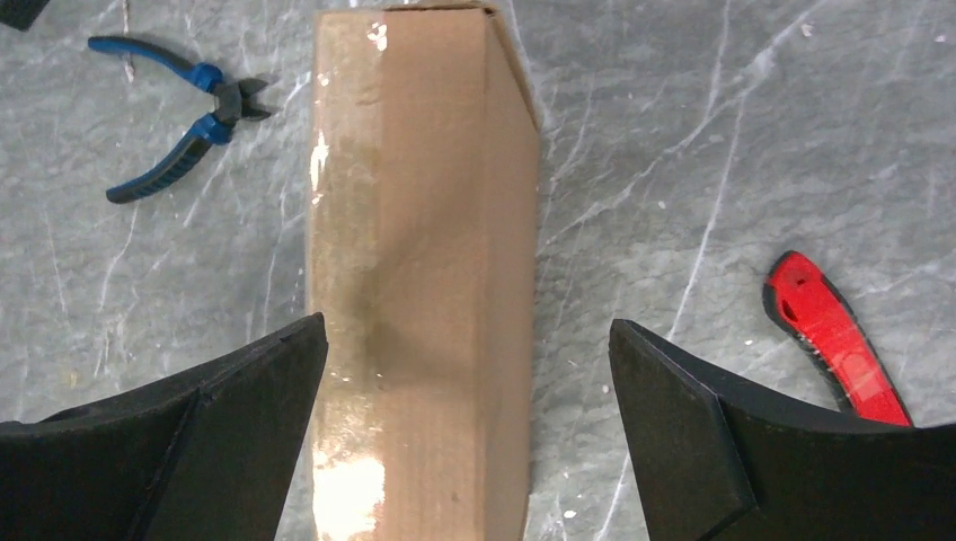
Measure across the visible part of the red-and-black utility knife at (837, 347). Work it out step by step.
Physical size: about 3.2 cm
Endpoints: (816, 364), (860, 329)
Size in the image = sqrt((860 - 816)^2 + (364 - 329)^2) = 56 px
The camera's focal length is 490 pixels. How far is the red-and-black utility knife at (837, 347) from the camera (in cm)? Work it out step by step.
Depth = focal length * physical size / size in the image = 490 * 3.2 / 56 = 28.0 cm
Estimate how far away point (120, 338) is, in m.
0.390
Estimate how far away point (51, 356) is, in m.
0.401
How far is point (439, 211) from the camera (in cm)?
16.0
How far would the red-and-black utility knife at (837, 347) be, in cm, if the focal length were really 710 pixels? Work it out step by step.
Depth = focal length * physical size / size in the image = 710 * 3.2 / 56 = 40.6 cm
